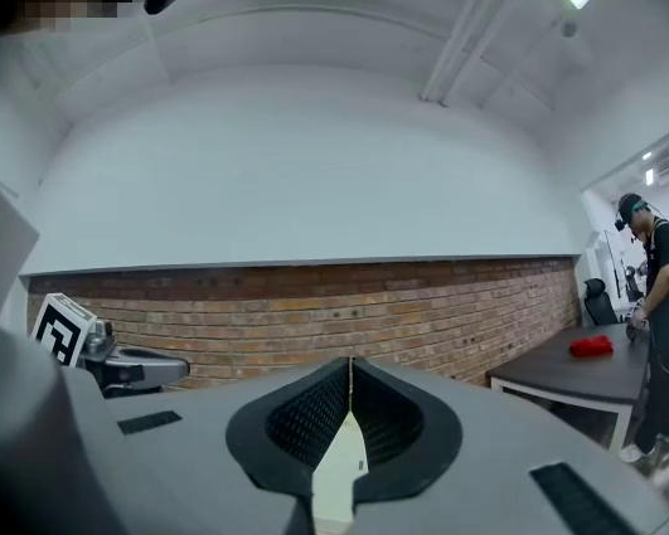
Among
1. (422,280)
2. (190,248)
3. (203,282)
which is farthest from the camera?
(422,280)

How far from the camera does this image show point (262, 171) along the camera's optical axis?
0.828 m

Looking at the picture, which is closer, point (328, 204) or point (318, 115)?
point (328, 204)

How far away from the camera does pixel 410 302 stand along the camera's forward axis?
35.39 inches

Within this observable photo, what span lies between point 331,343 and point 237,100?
1545 mm

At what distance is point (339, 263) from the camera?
0.909 meters

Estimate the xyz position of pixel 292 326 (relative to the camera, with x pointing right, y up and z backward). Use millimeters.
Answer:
(-186, -260, -824)

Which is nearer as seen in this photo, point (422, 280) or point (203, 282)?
point (203, 282)

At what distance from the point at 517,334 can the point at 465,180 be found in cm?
109.5

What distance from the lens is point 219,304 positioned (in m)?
0.813

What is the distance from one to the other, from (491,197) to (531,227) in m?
0.445

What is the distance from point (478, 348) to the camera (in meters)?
0.871

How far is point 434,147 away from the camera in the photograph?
1.005 m

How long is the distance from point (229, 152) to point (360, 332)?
1.099 metres

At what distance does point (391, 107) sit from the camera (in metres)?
1.062

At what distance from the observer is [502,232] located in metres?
0.912

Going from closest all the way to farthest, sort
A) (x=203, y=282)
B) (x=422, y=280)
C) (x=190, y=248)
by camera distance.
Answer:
(x=190, y=248) < (x=203, y=282) < (x=422, y=280)

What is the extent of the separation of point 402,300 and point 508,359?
879 millimetres

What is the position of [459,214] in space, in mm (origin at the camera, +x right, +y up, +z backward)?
(682, 294, -896)

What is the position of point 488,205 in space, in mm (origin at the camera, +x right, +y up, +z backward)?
(962, 393, -946)

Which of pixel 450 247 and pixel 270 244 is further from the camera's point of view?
pixel 450 247

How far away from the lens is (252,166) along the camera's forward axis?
83.0cm

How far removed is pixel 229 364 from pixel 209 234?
1.845 feet
